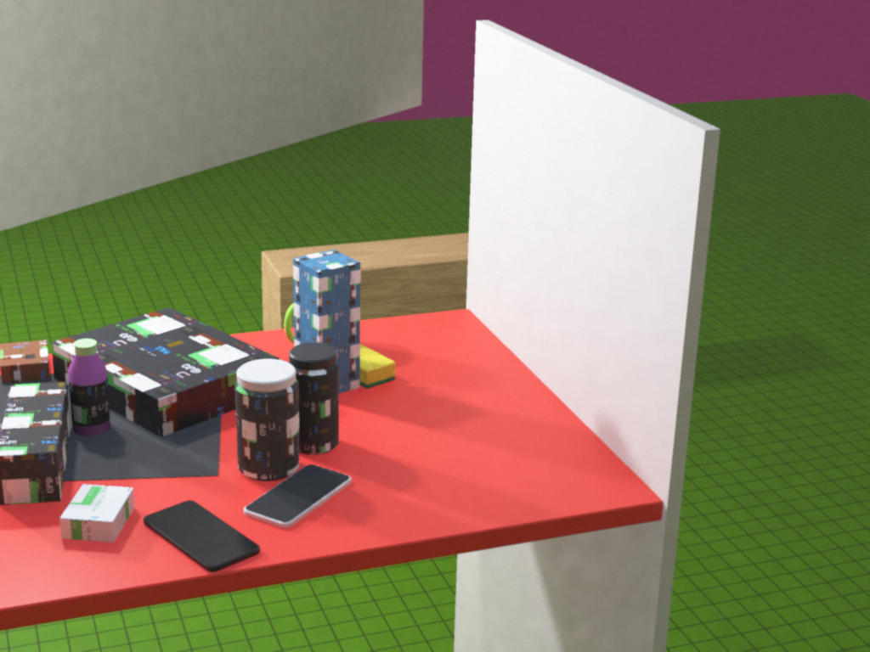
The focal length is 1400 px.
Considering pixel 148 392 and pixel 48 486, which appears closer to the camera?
pixel 48 486

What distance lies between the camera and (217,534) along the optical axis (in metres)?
1.675

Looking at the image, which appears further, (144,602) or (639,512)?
(639,512)

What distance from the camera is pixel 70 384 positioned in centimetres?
190.3

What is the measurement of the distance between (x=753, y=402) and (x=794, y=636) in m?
1.129

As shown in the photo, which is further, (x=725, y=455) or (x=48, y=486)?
(x=725, y=455)

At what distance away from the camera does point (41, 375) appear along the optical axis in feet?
6.839

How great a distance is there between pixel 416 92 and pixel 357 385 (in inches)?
201.41

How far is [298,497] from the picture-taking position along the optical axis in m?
1.762

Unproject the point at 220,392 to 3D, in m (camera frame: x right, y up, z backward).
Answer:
(-0.304, -0.094, -1.978)

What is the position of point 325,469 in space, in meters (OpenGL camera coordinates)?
(-0.143, -0.189, -1.833)

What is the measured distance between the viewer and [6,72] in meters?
4.951

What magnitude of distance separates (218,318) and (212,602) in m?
1.585

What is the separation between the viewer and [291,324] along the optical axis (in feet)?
11.450

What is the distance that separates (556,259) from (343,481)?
0.478 metres

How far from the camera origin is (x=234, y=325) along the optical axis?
4.315 metres

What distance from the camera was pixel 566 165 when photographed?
1967 mm
